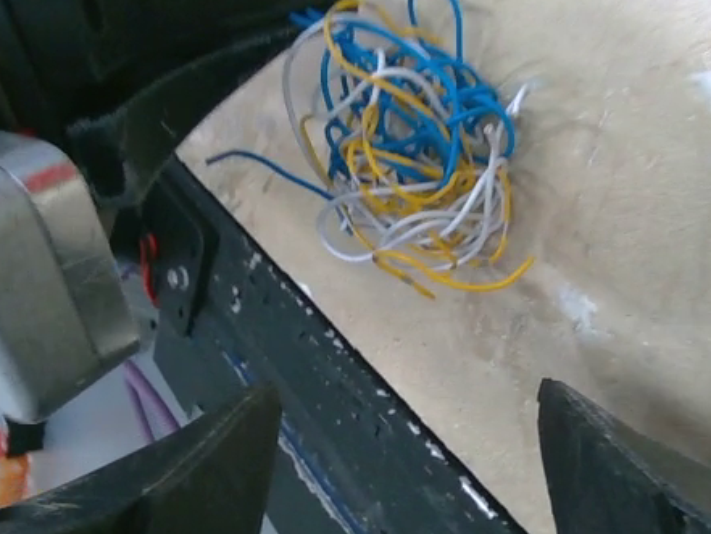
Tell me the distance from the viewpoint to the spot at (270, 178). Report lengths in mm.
approx. 314 mm
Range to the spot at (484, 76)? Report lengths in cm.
approx. 20.5 cm
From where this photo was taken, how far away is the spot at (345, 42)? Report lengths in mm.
approx. 201 mm
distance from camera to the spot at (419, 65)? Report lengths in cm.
approx. 18.7 cm
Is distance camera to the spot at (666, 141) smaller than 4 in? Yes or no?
no
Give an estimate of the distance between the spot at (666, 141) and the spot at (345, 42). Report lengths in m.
approx. 0.100 m
